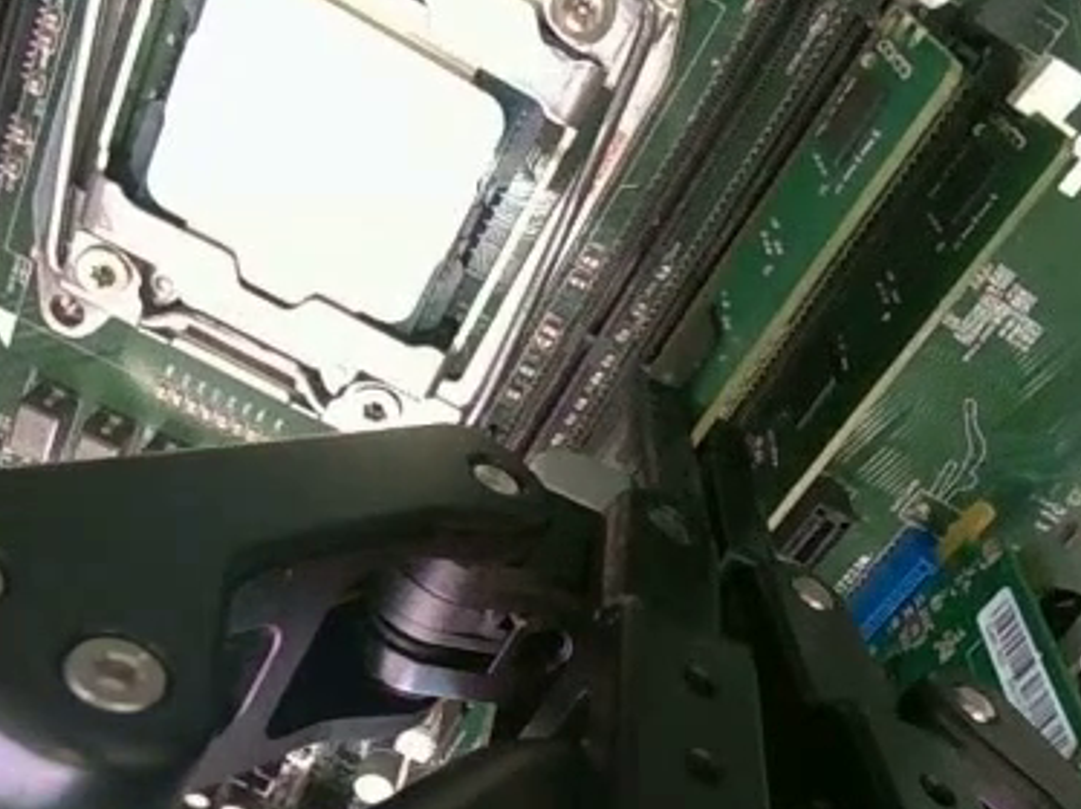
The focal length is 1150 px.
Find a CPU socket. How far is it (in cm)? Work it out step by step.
Pixel: (328, 128)
Edge pixels: (79, 56), (609, 188)
Span in pixels = √((609 − 79)² + (188 − 56)²) = 546 px
True span ≈ 7.7 cm
Distance = focal length × true span / span in pixels = 1150 × 7.7 / 546 = 16.2 cm
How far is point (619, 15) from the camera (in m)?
0.153
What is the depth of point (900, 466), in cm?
19.0
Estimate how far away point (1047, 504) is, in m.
0.191
